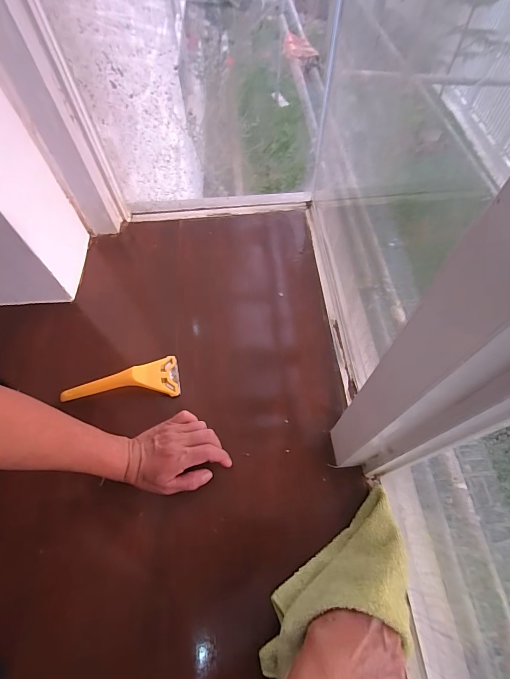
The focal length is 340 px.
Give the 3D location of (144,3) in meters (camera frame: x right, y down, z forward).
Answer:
(-0.129, -0.392, 0.392)

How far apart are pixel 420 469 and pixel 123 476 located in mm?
886

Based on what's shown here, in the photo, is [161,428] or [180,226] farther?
[180,226]

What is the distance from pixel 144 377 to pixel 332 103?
151.5cm

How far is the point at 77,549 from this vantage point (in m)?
0.646

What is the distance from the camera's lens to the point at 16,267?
0.483 meters

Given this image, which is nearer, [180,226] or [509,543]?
[180,226]

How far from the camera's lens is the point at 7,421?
292mm

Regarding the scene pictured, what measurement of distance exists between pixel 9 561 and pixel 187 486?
18.80 inches

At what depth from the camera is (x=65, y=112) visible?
466mm

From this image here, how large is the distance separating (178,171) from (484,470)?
2.590 metres

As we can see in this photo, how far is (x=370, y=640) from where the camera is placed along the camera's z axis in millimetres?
264

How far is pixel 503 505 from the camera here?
83.14 inches

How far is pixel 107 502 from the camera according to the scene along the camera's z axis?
0.701m

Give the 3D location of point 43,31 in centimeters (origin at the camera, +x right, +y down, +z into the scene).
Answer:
(-25.1, -36.6, 40.0)

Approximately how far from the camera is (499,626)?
0.825 m

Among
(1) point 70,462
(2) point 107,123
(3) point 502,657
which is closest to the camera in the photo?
(1) point 70,462

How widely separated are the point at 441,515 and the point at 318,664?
82.4 cm

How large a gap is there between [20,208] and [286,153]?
1.502 ft

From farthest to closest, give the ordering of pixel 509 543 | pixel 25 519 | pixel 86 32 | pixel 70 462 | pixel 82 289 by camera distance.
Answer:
pixel 509 543 > pixel 25 519 > pixel 82 289 > pixel 86 32 > pixel 70 462

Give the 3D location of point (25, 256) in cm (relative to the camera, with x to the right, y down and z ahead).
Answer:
(-31.8, -11.5, 46.6)

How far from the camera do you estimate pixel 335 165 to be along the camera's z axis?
157.1 centimetres
